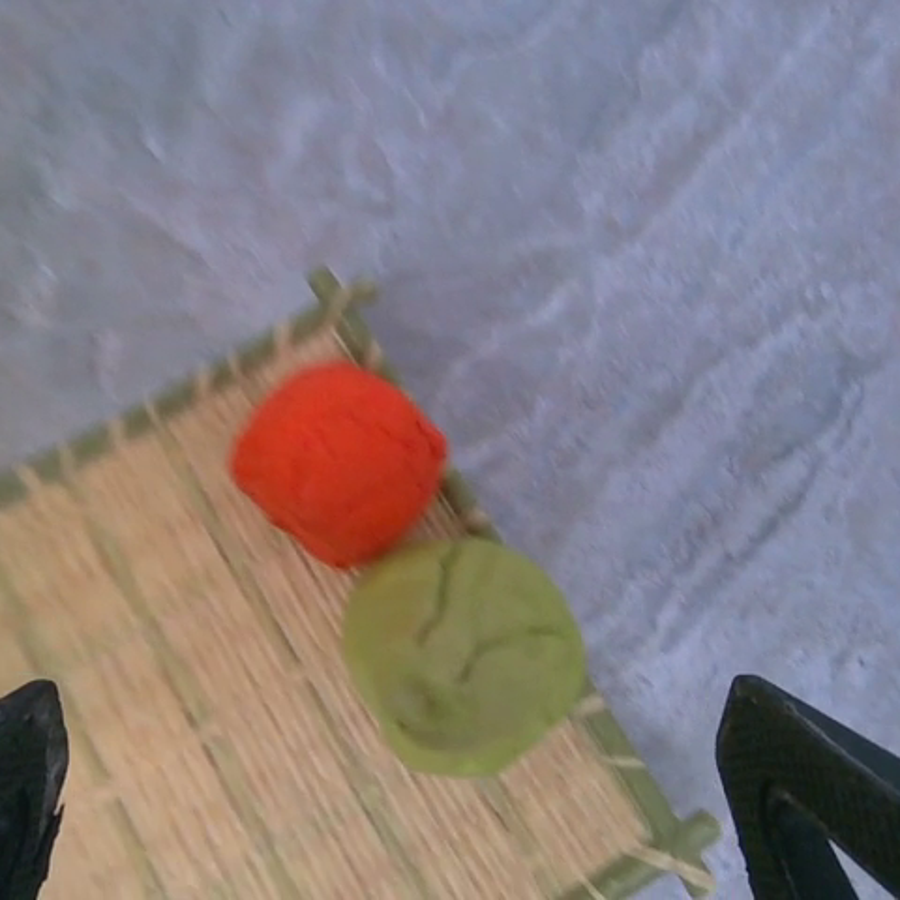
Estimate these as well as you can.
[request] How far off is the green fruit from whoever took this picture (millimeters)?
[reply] 181 mm
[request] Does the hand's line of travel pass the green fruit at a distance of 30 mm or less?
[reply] No
